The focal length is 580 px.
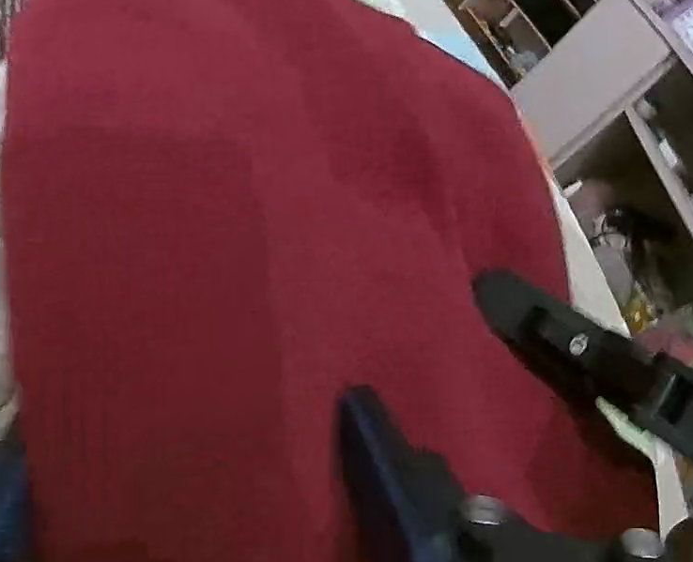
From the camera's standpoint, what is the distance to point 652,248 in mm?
1506

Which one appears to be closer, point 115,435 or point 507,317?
point 115,435

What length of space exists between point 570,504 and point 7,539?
0.541 ft

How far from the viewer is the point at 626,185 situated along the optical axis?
1.503m

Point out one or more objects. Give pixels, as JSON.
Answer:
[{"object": "dark red garment", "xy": [254, 248]}]

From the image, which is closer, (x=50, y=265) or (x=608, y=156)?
(x=50, y=265)

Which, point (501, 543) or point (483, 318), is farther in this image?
point (483, 318)

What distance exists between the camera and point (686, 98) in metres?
1.296

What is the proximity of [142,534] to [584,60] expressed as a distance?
1.643 m

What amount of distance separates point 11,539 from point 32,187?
0.221ft

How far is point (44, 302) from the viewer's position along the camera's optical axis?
0.095 m

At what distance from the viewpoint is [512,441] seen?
16.4cm

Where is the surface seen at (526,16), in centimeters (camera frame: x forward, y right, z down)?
(185.0, 68.9, -91.2)

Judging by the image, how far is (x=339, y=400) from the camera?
0.115 m

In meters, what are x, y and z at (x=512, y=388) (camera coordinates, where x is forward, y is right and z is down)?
(0.169, 0.051, 0.032)

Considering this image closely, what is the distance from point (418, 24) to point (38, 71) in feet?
1.132

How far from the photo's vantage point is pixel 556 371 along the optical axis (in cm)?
16.7

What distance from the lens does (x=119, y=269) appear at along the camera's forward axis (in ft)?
0.332
